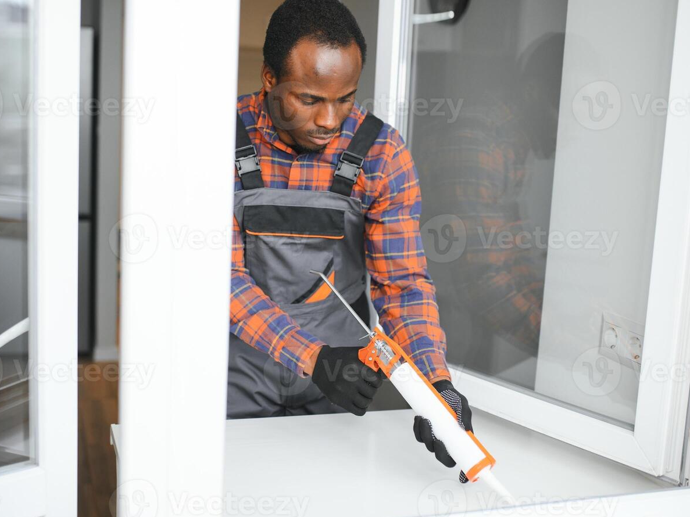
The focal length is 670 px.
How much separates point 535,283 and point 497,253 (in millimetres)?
140

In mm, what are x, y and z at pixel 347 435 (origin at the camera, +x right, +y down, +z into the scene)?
(5, 329, 1243)

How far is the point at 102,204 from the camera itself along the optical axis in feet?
13.0

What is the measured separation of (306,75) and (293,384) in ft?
2.19

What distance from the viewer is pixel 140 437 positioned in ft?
2.44

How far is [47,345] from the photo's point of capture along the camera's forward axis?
949 mm

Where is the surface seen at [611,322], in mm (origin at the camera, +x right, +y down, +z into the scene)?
(505, 122, 1283)

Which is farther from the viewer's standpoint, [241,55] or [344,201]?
[241,55]

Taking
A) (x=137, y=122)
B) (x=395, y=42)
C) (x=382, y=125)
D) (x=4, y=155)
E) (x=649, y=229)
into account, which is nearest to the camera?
(x=137, y=122)

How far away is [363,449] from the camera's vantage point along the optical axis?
1186 mm

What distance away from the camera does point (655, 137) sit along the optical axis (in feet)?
3.89

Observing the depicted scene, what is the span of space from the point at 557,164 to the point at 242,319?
2.36 ft

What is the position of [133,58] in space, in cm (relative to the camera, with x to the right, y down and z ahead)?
(-22, -21, 70)

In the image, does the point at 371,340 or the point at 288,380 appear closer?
the point at 371,340

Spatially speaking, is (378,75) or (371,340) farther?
(378,75)

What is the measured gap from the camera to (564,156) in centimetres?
138

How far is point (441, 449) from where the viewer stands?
106 centimetres

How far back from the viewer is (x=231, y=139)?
0.73 metres

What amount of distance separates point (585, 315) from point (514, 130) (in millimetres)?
453

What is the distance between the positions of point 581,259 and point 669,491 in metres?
0.45

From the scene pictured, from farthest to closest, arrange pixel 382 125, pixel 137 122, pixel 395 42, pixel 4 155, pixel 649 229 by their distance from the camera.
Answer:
pixel 395 42 → pixel 382 125 → pixel 649 229 → pixel 4 155 → pixel 137 122

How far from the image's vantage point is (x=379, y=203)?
1.42 metres

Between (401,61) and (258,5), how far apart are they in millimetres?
690
